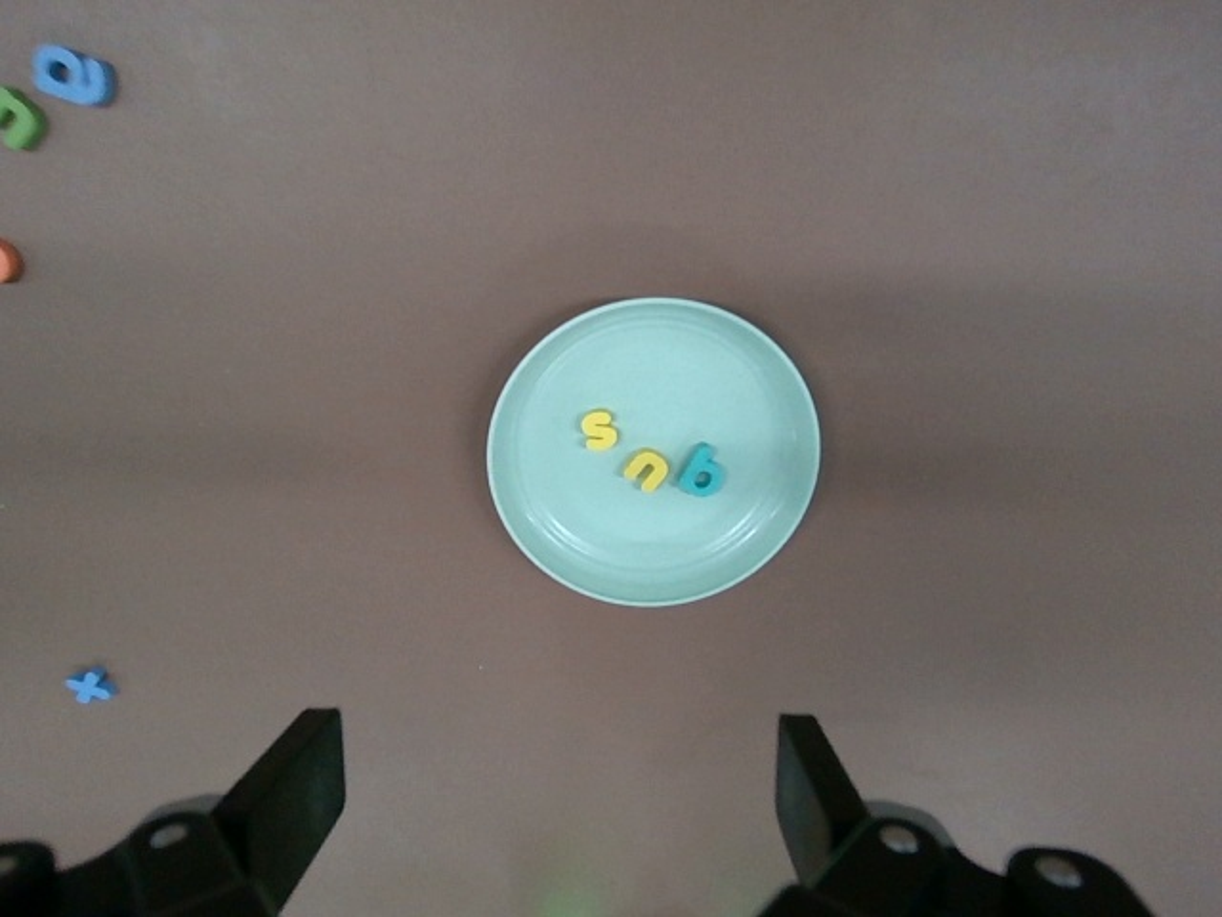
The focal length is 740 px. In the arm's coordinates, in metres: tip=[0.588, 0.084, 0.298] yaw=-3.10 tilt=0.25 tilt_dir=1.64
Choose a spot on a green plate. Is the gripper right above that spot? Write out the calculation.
Green plate: at (684, 377)
Spot straight below the gripper: (587, 383)
Error right in the image: about 0.058 m
Error up in the image: about 0.003 m
Image right, in the arm's axes = (cos(yaw), sin(yaw)) = (cos(-3.10), sin(-3.10)) = (-0.999, -0.042)
Image up, in the arm's axes = (-sin(yaw), cos(yaw)) = (0.042, -0.999)
Move = error right * image right + error up * image up = 0.058 * (-0.999, -0.042) + 0.003 * (0.042, -0.999) = (-0.058, -0.005) m
New position = tip + move = (0.588, 0.084) + (-0.058, -0.005) = (0.530, 0.079) m
Length of the move = sqrt((-0.058)^2 + (-0.005)^2) = 0.058 m
Lined up (within 0.02 m)? 0.058 >= 0.02, so no
